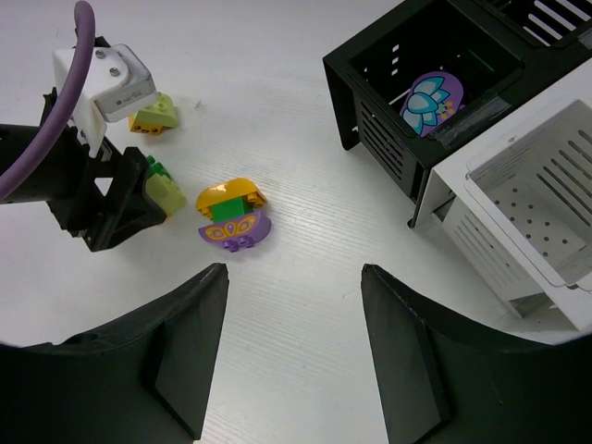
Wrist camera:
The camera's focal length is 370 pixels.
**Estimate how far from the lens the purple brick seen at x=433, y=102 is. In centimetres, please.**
27.1

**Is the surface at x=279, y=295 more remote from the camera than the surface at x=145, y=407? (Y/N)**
Y.

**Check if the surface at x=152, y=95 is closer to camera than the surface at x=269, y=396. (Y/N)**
Y.

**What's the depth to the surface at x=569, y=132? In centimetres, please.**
21.6

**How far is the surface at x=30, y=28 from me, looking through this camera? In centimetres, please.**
54.9

